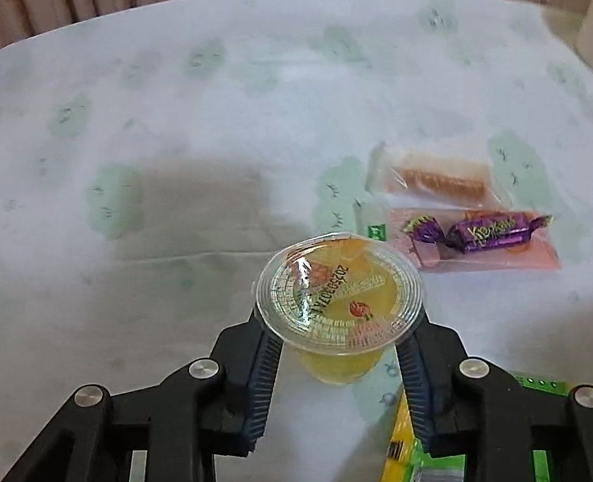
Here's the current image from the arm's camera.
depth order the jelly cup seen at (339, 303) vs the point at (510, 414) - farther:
the jelly cup seen at (339, 303)
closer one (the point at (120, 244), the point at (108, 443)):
the point at (108, 443)
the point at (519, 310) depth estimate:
0.18 metres
